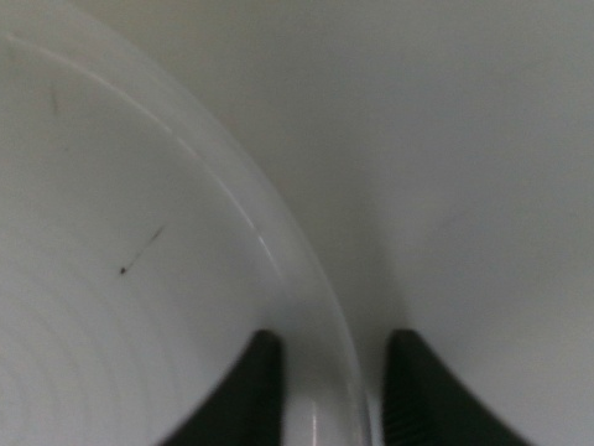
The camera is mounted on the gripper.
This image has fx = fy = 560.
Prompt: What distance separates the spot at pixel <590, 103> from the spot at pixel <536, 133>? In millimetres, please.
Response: 11 mm

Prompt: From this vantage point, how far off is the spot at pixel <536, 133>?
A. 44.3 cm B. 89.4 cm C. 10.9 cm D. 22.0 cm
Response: C

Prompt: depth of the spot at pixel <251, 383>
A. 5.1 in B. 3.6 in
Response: B

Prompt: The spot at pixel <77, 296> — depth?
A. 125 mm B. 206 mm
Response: A

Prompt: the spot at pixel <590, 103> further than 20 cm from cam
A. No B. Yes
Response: A

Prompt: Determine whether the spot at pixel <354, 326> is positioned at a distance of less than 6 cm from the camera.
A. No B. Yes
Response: A

